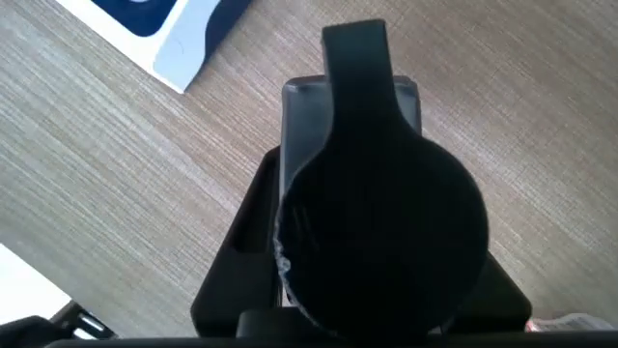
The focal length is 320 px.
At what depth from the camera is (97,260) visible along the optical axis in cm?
21.3

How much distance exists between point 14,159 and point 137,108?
91 mm

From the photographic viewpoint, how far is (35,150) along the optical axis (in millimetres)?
209

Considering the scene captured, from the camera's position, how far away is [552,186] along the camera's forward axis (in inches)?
8.06

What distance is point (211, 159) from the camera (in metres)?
0.207

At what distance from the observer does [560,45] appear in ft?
0.657

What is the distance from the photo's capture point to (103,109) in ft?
0.676

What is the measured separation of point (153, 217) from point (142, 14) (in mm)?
131

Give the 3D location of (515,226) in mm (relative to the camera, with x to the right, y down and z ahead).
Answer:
(136, 36, 207)

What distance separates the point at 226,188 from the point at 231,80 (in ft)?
0.232

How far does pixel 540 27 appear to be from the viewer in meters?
0.200

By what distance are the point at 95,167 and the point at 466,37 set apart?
0.845 ft

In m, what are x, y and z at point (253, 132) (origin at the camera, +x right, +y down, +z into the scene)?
(-0.036, -0.025, 0.206)

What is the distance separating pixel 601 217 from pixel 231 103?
253 millimetres

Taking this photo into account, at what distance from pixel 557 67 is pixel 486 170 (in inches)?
3.14

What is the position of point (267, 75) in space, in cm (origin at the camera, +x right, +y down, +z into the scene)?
(-2.6, -6.2, 20.4)

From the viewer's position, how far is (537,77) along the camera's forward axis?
0.661 ft

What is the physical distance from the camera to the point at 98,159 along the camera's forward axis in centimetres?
20.8
